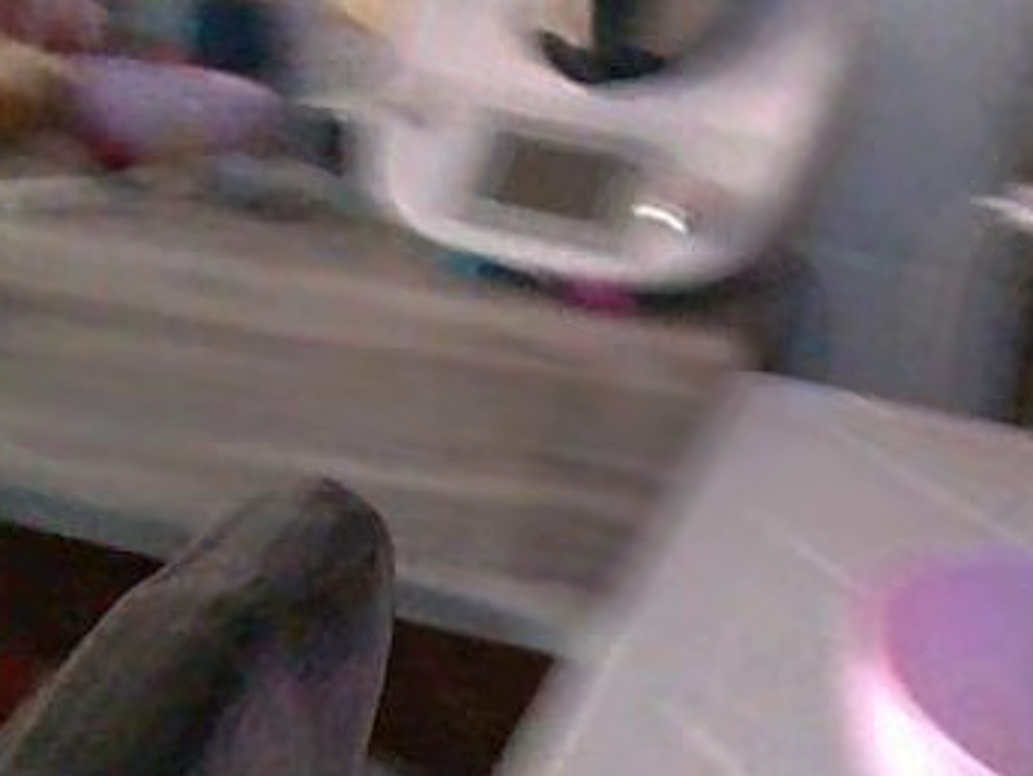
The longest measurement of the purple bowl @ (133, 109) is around fourteen centimetres.
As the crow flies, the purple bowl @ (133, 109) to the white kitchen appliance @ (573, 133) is thirty-three centimetres.
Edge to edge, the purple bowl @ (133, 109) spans seven centimetres.
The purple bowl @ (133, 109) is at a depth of eighty-four centimetres.
